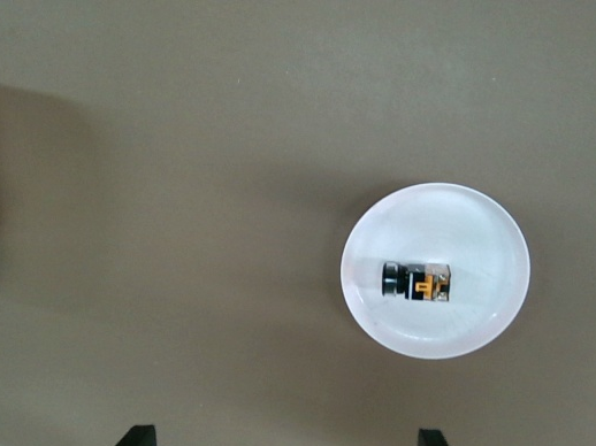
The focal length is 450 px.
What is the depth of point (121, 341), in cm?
55.9
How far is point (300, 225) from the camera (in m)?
0.473
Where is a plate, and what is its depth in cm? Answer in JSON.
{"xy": [451, 224], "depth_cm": 43.8}
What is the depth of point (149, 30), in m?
0.439
